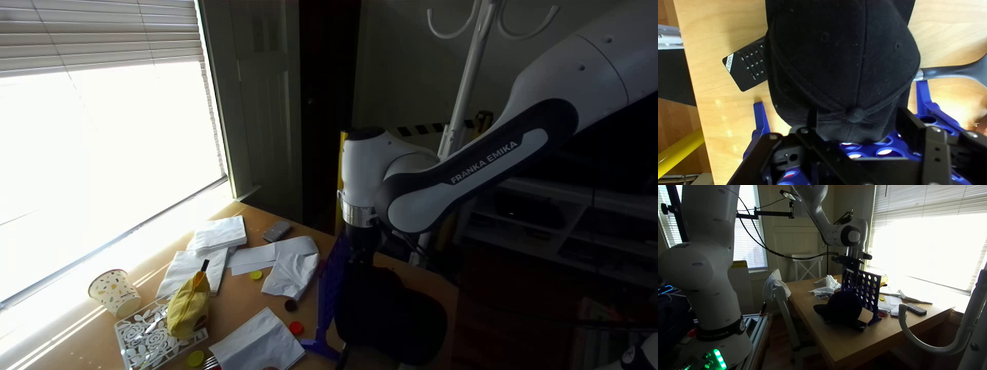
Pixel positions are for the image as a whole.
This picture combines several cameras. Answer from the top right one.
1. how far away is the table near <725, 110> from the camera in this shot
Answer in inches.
Close to 12.4in.
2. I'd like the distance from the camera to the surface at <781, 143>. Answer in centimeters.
I'd say 10.9cm.
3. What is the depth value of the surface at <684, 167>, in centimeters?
123.3cm or so.
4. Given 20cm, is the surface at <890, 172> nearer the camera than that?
yep
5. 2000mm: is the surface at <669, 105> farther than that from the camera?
nope
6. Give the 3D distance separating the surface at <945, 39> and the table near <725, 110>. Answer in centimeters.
Roughly 36.8cm.
